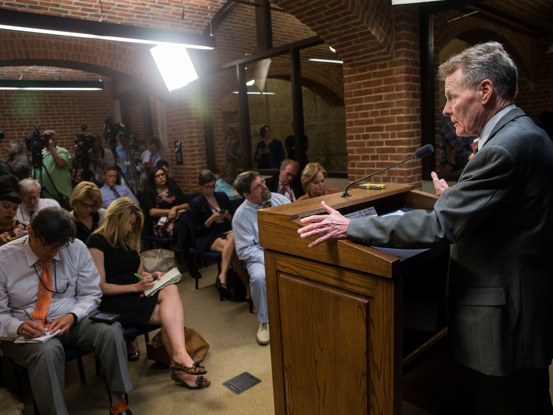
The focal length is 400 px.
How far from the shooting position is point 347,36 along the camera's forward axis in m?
3.65

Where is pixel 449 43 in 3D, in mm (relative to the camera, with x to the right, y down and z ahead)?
(1648, -1568, 3842)

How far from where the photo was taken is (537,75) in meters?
3.33

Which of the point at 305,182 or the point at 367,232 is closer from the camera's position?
the point at 367,232

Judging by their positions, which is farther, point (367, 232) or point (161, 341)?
point (161, 341)

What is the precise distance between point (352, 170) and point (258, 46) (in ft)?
7.92

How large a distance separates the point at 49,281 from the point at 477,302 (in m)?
2.12

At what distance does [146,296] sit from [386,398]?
5.92 ft

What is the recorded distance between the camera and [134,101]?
28.9ft

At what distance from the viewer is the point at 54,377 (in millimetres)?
1997

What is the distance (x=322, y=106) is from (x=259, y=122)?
49.9 inches

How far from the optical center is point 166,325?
256 cm

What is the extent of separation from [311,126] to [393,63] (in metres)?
1.48

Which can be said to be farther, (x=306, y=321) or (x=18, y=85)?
(x=18, y=85)

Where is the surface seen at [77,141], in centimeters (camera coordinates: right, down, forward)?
(-291, -96, 582)

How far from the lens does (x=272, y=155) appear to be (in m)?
5.71

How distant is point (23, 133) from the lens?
8.66m

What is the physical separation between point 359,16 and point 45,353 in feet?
10.8

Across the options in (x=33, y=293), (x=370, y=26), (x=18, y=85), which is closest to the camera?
(x=33, y=293)

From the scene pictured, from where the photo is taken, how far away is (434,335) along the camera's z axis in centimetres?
175

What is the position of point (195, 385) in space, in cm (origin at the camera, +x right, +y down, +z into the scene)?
(-51, 111, 249)

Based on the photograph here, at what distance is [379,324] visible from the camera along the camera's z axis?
1.30 meters

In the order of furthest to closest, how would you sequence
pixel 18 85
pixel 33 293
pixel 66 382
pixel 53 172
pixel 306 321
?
1. pixel 18 85
2. pixel 53 172
3. pixel 66 382
4. pixel 33 293
5. pixel 306 321
